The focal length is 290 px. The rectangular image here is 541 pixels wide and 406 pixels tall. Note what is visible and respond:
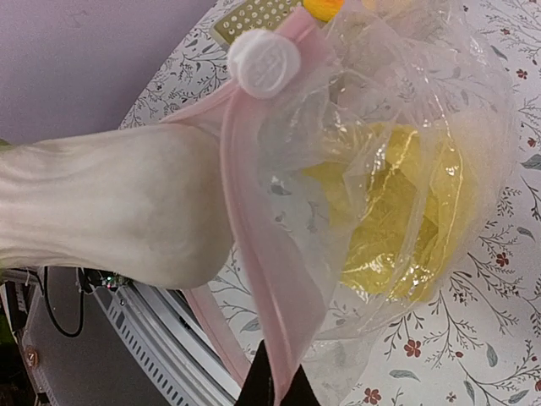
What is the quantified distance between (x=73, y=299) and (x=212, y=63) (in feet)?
1.719

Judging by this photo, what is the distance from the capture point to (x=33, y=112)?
0.415 metres

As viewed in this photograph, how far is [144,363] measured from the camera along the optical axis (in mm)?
343

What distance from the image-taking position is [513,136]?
0.762ft

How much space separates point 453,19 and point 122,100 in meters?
0.641

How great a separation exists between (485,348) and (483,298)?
0.167 feet

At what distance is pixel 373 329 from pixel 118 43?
65.9 cm

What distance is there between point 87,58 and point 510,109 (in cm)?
70.0

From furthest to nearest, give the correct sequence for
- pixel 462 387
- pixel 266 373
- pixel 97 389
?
pixel 97 389, pixel 462 387, pixel 266 373

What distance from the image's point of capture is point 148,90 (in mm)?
529

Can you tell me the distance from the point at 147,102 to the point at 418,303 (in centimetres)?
55.9

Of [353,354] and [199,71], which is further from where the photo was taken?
[199,71]

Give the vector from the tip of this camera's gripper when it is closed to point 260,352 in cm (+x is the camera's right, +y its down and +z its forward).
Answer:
(-0.5, -0.6, -1.3)

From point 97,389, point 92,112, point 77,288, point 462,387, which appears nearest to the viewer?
point 462,387

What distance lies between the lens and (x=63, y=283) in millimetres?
479

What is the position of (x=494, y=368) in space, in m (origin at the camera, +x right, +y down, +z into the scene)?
(0.213, 0.159, 0.186)

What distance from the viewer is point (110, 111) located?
54.6 cm

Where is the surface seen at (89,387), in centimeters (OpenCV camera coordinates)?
(-33.6, 34.2, 37.8)

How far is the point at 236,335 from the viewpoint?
30.5 centimetres

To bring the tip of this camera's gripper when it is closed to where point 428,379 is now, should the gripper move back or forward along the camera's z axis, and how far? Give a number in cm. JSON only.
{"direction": "forward", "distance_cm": 11.8}

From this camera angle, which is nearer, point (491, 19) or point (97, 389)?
point (491, 19)

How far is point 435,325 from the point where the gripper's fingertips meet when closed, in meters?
0.213

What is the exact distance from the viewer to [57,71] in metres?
0.416

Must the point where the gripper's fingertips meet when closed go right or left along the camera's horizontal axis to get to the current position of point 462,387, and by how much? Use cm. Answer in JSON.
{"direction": "right", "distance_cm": 18.1}

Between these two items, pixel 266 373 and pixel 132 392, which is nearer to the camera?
pixel 266 373

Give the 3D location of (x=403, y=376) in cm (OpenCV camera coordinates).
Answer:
(12.7, 16.9, 22.3)

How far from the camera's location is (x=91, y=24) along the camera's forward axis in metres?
0.418
